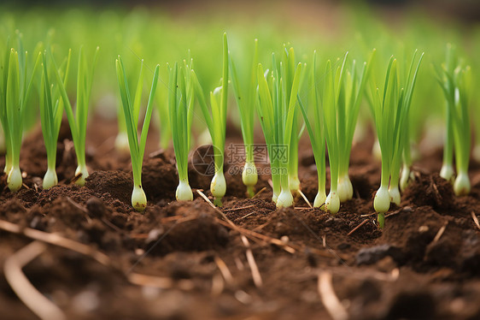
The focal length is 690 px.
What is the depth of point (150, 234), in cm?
35.0
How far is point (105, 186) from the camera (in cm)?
41.0
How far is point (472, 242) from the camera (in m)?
0.35
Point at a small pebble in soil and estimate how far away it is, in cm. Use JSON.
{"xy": [378, 254], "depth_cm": 35.1}
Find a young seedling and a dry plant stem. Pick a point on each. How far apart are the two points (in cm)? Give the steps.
Young seedling: at (392, 130), depth ≈ 38.8 cm
Dry plant stem: at (244, 231), depth ≈ 36.6 cm
Gap in the image plane ≈ 10.0 cm
Depth gap = 38.8 - 36.6 = 2.2 cm
Straight-line distance = sqrt(gap in the image plane^2 + depth gap^2) = sqrt(10.0^2 + 2.2^2) = 10.2 cm
